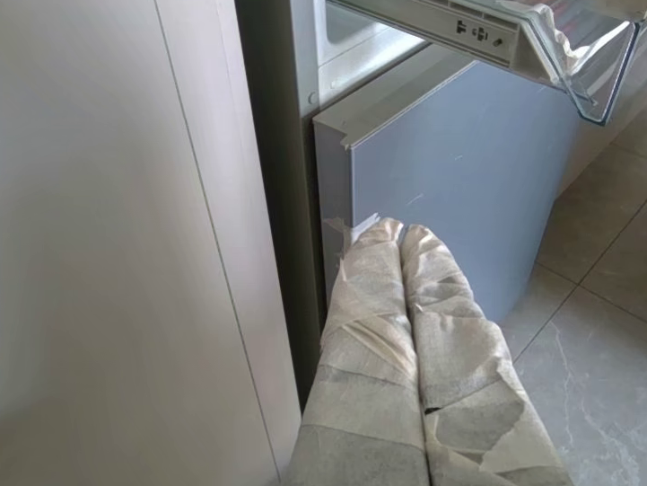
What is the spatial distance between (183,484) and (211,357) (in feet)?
0.678

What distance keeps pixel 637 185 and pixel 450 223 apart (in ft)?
3.574

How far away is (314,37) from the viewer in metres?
0.518

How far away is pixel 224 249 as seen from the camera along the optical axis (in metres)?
0.585

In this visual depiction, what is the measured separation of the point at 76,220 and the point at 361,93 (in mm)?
283

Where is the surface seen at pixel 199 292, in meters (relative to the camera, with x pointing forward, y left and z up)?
(0.588, 0.123, -0.048)

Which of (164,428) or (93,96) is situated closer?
(93,96)

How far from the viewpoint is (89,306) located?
0.490 metres

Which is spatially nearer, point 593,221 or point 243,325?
point 243,325

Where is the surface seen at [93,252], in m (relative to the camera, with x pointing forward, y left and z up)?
(0.466, 0.179, -0.008)

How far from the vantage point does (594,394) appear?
3.880 ft

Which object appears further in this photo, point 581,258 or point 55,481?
point 581,258

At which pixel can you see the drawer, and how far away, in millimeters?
(490, 31), 452 millimeters

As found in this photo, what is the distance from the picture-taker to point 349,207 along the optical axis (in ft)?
1.866

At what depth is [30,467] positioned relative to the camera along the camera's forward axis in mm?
524

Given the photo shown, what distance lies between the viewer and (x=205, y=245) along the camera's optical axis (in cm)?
56.3

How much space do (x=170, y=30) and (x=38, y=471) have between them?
1.317 feet

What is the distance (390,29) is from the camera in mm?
599
